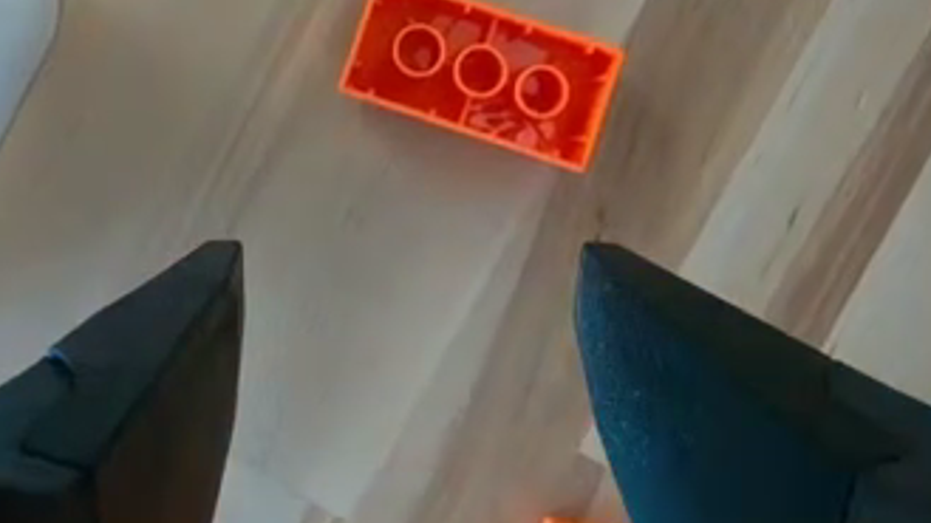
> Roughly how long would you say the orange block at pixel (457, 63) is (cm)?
6.4
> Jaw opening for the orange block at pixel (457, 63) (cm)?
3.1
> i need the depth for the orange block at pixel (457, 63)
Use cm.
22.8
